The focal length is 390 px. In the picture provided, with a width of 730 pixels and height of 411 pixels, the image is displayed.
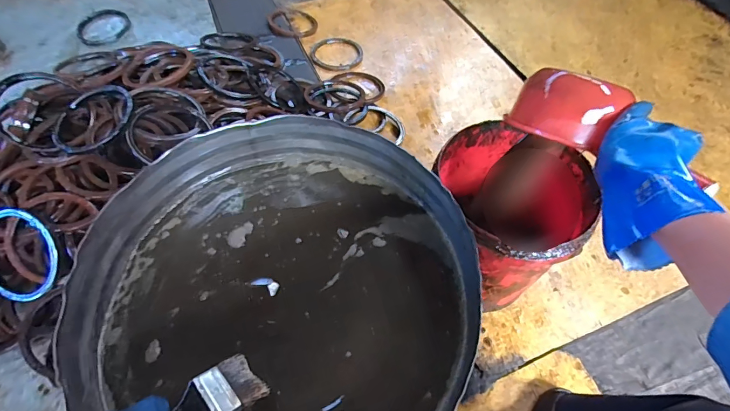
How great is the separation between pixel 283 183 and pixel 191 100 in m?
0.491

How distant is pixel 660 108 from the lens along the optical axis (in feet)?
4.045

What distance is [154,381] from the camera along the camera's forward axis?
1.803 feet

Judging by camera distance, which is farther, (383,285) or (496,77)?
(496,77)

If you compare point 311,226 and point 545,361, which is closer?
point 311,226

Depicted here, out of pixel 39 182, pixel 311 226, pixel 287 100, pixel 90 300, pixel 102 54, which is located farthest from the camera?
pixel 102 54

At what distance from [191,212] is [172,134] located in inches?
15.86

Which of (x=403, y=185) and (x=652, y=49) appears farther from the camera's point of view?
(x=652, y=49)

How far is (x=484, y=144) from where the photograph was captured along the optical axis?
850mm

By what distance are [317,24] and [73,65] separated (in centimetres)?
89.7

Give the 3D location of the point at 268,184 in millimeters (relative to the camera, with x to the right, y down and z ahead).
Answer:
(-185, -40, 752)

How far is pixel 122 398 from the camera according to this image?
534 mm

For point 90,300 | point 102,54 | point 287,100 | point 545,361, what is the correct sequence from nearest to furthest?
point 90,300 → point 545,361 → point 287,100 → point 102,54

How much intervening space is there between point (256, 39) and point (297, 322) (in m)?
1.228

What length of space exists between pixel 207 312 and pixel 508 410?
0.617 metres

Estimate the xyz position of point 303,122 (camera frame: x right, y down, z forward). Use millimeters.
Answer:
(-112, -151, 715)

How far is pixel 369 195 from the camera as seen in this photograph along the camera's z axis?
0.730m

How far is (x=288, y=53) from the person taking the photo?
1.458m

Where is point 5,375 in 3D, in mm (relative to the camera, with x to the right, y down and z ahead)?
(-763, 359, 834)

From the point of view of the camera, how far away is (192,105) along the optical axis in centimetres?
105.0

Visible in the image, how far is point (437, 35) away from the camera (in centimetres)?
151.4

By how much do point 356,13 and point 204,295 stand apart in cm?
142.1

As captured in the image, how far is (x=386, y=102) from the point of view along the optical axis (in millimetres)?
1320
